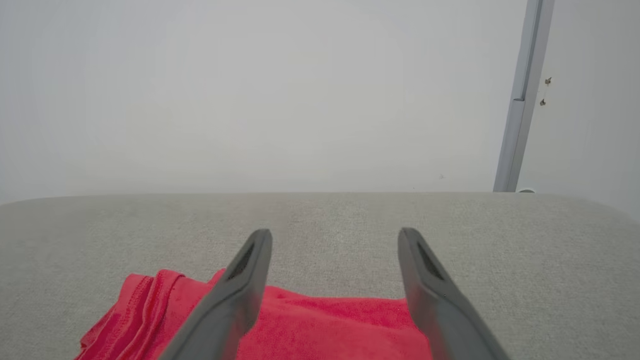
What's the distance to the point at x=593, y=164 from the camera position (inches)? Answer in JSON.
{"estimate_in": 22.7}
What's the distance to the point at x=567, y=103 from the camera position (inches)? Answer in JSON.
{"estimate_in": 21.1}
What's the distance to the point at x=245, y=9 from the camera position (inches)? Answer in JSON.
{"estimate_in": 20.7}
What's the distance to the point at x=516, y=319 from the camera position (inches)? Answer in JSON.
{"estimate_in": 9.3}
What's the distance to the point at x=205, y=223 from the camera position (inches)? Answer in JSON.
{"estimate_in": 15.6}
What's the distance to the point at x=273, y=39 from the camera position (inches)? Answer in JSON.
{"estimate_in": 21.4}
